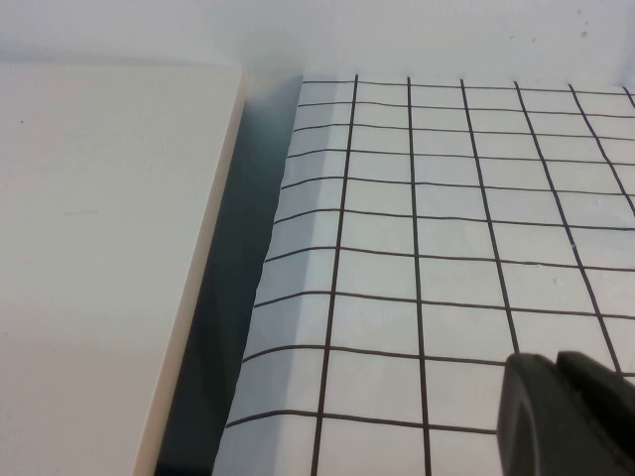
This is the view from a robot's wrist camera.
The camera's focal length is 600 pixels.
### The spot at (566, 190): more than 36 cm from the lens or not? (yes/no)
Yes

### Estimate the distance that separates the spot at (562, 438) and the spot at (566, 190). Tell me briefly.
Estimated: 43.7 cm.

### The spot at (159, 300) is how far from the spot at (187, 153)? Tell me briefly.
I get 16.5 cm.

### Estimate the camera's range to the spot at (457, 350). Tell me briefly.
Depth: 35.8 cm.

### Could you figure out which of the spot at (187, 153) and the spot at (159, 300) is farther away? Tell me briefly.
That would be the spot at (187, 153).

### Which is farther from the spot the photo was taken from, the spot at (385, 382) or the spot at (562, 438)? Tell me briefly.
Looks like the spot at (385, 382).

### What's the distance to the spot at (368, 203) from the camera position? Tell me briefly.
Close to 45.8 cm.

